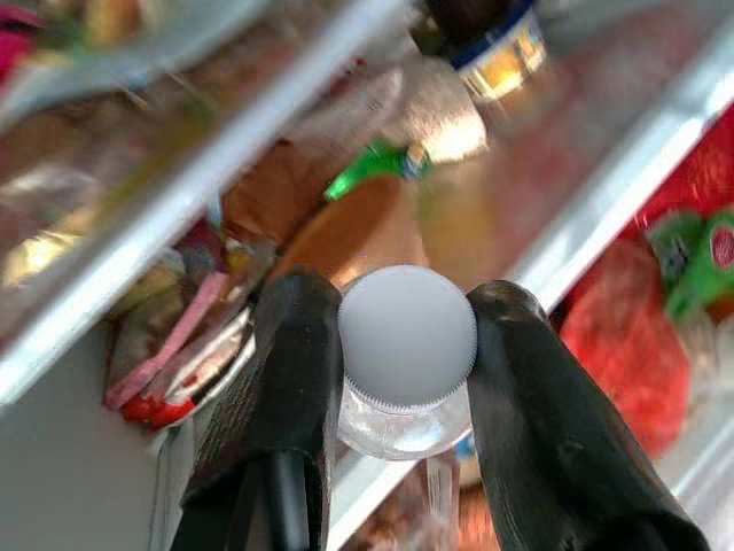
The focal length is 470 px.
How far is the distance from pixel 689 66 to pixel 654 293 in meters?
0.145

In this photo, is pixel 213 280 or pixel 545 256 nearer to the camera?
pixel 545 256

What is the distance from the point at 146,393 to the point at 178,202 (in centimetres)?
29.1

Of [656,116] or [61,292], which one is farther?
[656,116]

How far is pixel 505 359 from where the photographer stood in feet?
0.242

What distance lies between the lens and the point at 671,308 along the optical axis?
321 millimetres

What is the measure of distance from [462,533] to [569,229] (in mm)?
240

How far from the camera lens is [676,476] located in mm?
344

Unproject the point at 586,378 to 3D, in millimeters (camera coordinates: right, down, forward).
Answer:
(31, 15, 67)

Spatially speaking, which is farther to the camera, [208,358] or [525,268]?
[208,358]

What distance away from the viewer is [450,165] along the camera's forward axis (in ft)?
1.418

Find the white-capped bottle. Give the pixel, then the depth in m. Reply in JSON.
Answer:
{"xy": [406, 344], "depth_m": 0.090}

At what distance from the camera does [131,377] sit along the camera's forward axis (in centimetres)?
39.2

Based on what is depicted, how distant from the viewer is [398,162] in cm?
42.3

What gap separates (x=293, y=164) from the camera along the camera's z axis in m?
0.379

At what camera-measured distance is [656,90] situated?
288mm

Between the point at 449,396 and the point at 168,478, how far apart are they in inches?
13.70

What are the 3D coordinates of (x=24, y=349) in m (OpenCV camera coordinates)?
(-0.116, 0.025, 0.155)
